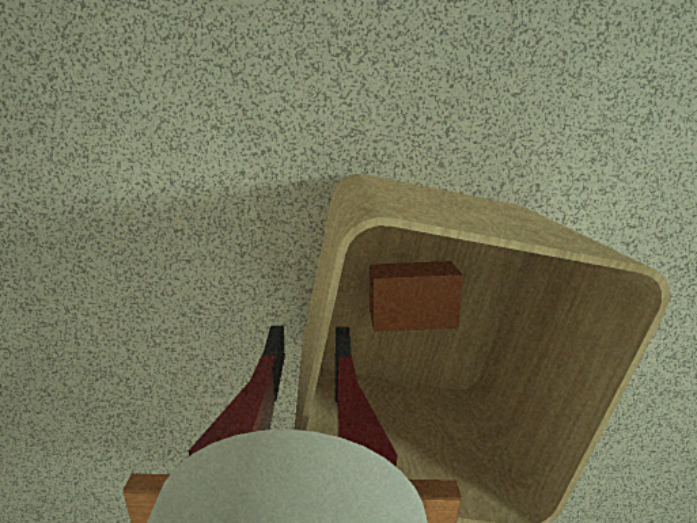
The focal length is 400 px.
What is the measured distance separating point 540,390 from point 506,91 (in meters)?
0.127

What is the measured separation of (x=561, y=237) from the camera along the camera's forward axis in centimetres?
13.6

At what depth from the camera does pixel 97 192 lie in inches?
7.07

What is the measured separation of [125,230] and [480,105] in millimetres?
172

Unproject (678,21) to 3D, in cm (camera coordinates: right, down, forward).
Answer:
(13.5, -9.9, 17.0)

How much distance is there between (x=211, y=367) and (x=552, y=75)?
0.215 metres

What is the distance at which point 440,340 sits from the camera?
0.214 metres

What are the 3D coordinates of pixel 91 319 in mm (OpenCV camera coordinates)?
(-132, 30, 202)

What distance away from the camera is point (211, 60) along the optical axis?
0.537 feet

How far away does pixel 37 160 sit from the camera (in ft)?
0.568

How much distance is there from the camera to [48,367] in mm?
210

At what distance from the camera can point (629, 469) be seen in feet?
0.845

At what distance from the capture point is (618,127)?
184 mm

